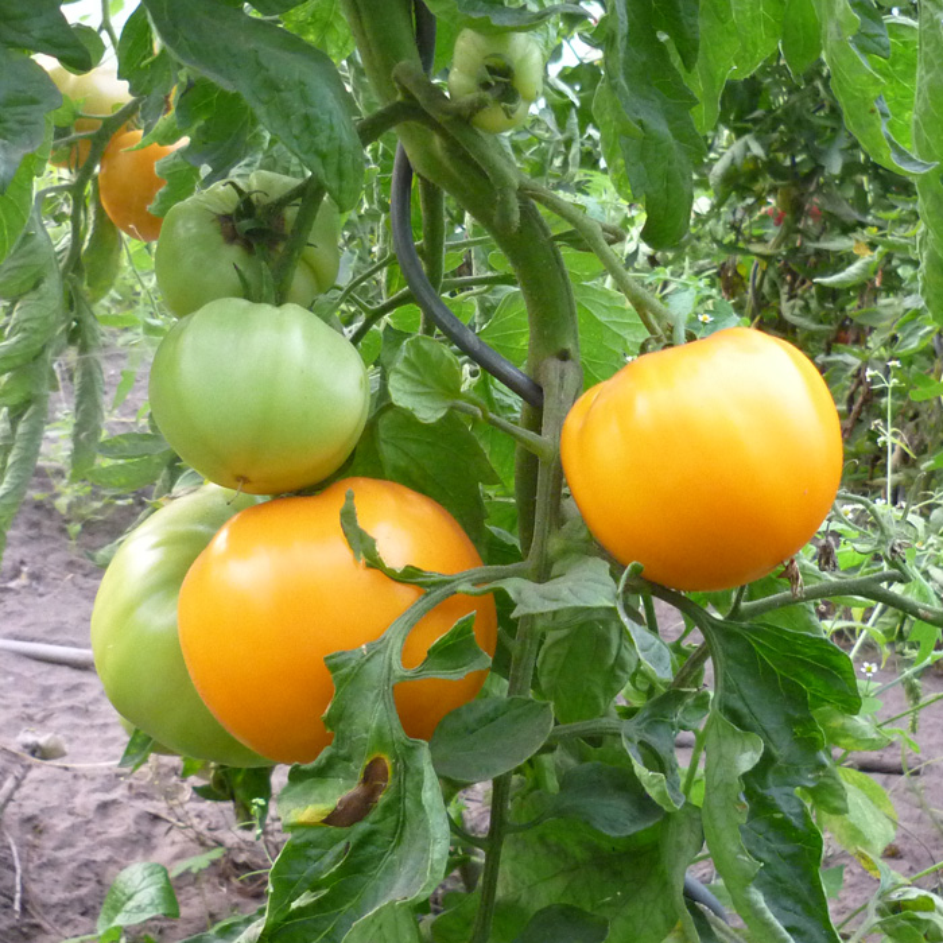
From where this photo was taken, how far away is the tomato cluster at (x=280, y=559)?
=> 42.5 cm
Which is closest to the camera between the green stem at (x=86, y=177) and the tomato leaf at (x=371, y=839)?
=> the tomato leaf
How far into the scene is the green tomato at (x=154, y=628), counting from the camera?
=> 47.2 cm
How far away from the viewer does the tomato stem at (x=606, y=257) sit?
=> 44.1 cm
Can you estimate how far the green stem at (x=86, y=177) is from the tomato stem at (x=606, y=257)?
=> 29.4 cm
